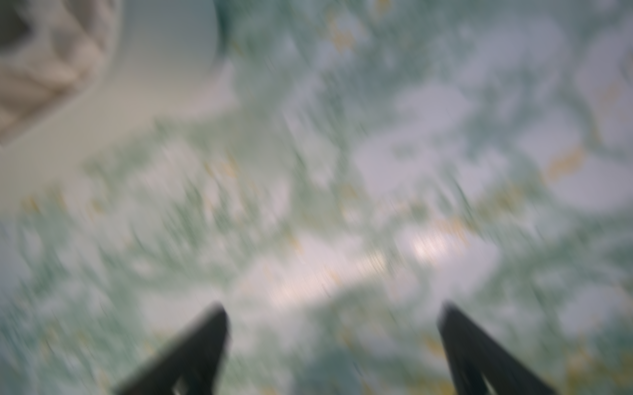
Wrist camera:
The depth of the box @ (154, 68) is 0.108 m.
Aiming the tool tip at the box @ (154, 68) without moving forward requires 0.085 m left and 0.091 m up.
